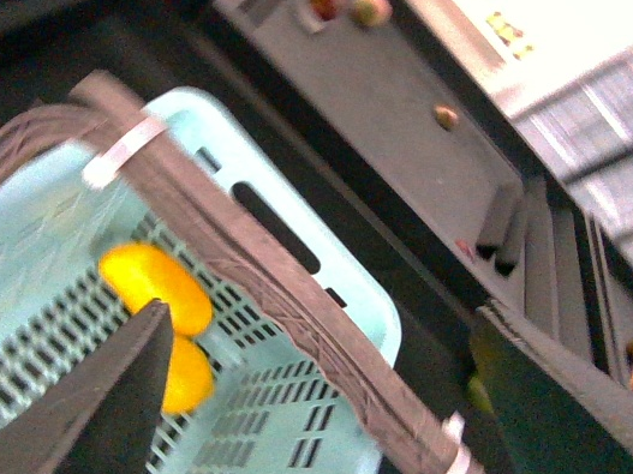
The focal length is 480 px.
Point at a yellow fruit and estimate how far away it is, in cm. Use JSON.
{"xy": [142, 274], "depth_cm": 44.1}
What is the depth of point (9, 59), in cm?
50.8
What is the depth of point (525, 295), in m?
1.079
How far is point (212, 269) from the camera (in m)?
0.205
